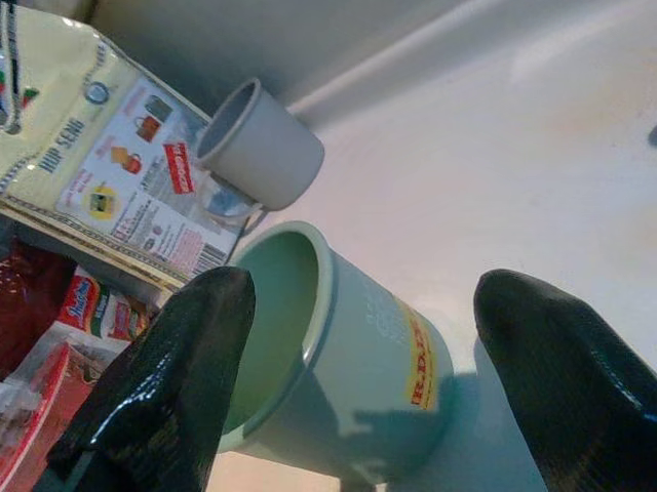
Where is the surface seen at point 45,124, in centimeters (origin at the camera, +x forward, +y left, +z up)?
(31.5, 22.0, 9.4)

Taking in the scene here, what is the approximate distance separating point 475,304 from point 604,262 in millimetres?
78

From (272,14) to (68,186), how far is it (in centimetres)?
20.0

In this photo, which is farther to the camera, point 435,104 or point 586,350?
point 435,104

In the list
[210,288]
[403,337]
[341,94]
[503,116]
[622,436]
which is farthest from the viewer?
[341,94]

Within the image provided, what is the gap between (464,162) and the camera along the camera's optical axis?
0.233 metres

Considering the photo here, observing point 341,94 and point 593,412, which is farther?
point 341,94

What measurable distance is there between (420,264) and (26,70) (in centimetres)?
35.5

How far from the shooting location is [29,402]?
339 millimetres

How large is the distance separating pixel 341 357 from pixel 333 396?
0.012 m

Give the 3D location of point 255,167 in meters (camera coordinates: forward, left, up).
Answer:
(0.338, 0.063, 0.064)

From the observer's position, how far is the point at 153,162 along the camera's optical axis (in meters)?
0.349

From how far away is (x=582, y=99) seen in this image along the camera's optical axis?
0.641 feet

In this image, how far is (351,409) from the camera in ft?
0.425

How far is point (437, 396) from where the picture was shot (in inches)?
6.06

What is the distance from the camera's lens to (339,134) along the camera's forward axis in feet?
1.195

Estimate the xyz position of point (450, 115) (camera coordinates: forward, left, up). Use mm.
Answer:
(265, -76, 84)

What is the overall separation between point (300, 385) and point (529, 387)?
60 mm

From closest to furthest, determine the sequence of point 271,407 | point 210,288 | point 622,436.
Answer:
point 622,436
point 210,288
point 271,407

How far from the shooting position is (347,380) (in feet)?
0.416

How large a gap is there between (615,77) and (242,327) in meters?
0.201

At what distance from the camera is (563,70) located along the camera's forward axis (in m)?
0.214
